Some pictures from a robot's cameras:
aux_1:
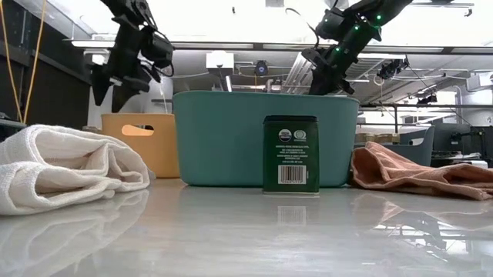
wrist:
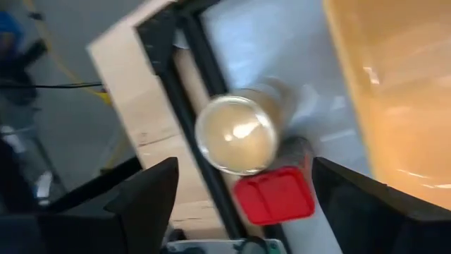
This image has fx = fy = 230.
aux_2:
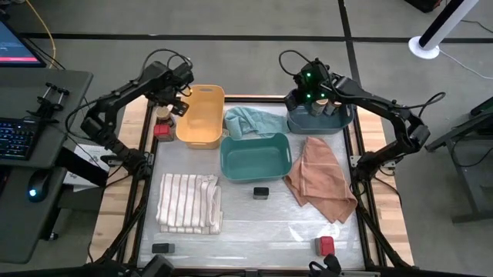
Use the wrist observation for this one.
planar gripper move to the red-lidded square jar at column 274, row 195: Right 2.7 cm / down 5.6 cm.
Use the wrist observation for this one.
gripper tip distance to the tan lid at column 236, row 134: 5.0 cm.
